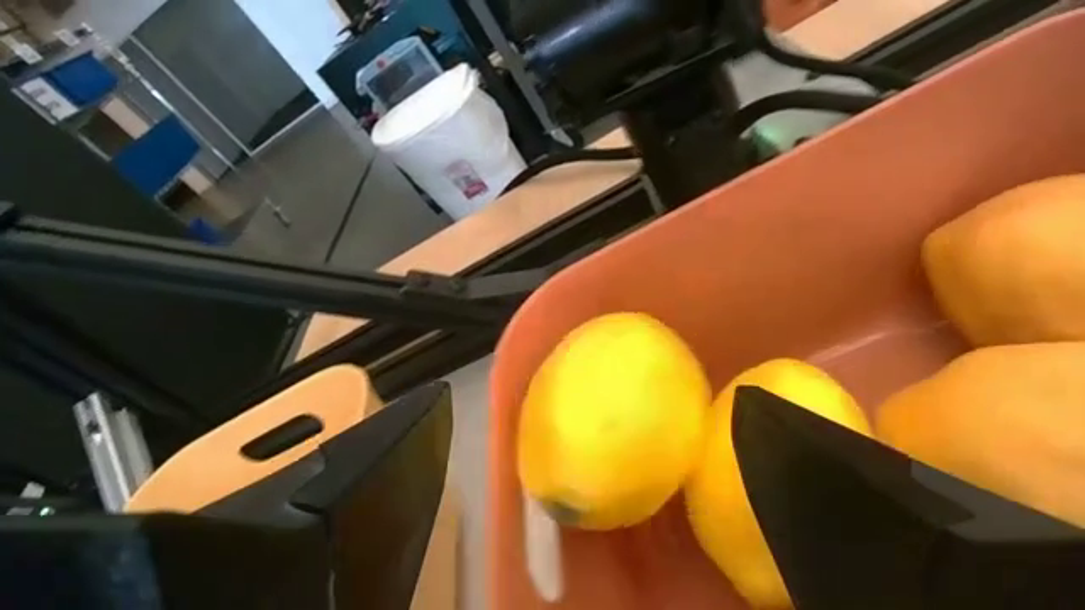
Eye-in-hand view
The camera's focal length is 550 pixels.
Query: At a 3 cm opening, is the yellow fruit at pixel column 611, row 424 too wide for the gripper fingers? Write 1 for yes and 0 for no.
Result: 1
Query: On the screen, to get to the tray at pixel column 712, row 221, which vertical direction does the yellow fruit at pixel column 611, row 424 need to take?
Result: Up
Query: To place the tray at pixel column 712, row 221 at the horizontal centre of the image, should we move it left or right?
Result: Left
